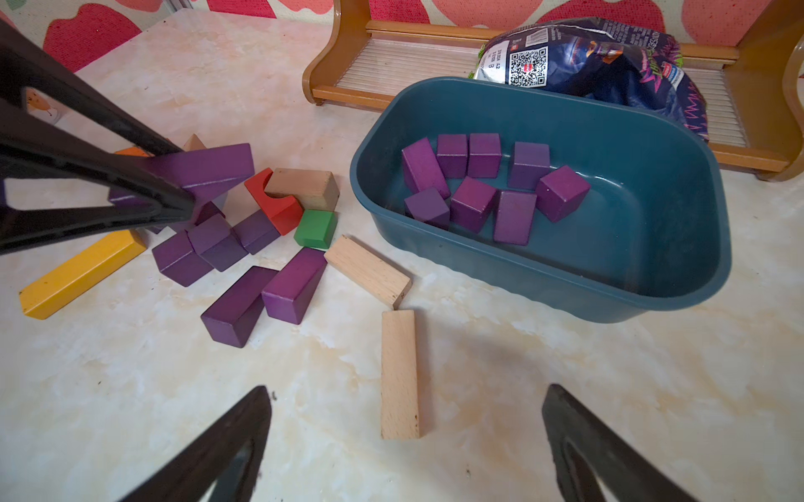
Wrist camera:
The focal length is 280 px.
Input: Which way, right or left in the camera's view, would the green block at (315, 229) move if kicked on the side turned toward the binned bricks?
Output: left
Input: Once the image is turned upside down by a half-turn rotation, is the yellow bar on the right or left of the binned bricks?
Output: right
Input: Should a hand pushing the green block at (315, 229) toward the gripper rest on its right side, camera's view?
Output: no
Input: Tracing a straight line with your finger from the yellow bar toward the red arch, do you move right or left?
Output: right
